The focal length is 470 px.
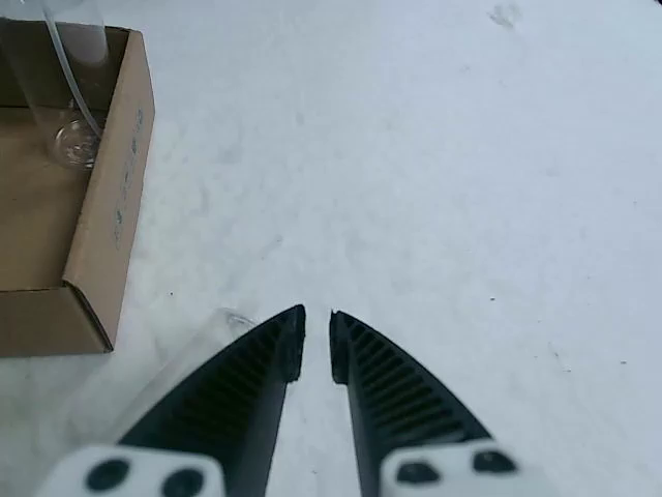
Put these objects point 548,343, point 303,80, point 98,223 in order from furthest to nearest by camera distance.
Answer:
point 303,80
point 548,343
point 98,223

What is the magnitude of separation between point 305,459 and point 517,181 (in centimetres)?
19.0

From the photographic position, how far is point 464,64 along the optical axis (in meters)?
0.324

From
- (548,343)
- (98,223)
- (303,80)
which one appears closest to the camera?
(98,223)

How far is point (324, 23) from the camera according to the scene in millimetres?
329

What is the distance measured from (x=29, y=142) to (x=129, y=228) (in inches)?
3.33

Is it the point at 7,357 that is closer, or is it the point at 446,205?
the point at 7,357

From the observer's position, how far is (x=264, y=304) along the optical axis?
0.211 metres

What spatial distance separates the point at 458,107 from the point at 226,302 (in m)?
0.193

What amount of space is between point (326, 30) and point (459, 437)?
0.305m

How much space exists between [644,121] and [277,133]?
0.248 meters

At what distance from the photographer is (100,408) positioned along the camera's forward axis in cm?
18.0

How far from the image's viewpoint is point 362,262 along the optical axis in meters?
0.229

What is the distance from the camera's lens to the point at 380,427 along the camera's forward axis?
0.091 m

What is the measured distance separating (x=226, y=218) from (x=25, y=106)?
0.131 meters

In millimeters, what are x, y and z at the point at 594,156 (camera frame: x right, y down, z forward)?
(157, -57, 291)

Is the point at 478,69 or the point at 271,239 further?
the point at 478,69

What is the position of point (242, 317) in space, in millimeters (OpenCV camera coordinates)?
(-44, 30, 207)

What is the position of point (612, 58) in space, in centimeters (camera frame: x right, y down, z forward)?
(20.4, -14.3, 35.1)

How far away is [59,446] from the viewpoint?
0.562 feet

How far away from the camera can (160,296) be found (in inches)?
8.16

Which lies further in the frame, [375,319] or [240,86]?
[240,86]

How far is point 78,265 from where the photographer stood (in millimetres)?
154
